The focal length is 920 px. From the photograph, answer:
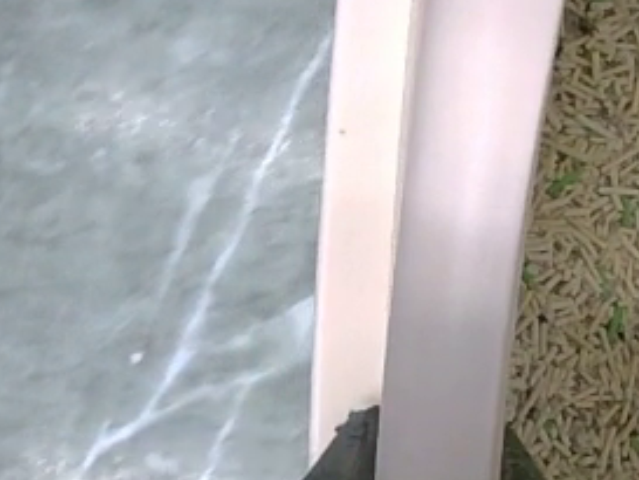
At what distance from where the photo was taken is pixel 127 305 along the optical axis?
25.6 centimetres

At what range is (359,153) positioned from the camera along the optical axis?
5.77 inches

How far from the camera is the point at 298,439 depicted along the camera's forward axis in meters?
0.25

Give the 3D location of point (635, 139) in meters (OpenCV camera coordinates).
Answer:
(0.076, -0.025, 0.216)

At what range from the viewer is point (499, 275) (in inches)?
3.43

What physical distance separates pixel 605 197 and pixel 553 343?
0.04 meters

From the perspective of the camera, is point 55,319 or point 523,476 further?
point 55,319

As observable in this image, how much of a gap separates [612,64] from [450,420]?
15.3 cm

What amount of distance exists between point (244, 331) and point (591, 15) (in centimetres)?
12.0

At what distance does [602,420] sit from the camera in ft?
0.70

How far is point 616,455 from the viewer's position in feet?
0.70

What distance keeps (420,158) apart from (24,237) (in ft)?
0.63

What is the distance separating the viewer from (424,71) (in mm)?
91

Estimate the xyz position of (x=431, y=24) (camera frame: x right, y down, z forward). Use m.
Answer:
(0.011, -0.021, 0.091)

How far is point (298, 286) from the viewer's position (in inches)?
9.79

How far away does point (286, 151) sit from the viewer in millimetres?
250

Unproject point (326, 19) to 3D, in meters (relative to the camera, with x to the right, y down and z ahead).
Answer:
(0.003, -0.057, 0.250)

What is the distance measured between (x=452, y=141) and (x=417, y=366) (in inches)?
0.86

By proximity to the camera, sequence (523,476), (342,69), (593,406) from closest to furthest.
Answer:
(523,476)
(342,69)
(593,406)

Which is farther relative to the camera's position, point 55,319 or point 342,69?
point 55,319

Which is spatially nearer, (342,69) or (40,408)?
(342,69)

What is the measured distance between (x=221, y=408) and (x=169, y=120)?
7.7cm

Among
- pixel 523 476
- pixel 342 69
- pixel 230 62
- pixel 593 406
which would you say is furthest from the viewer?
pixel 230 62
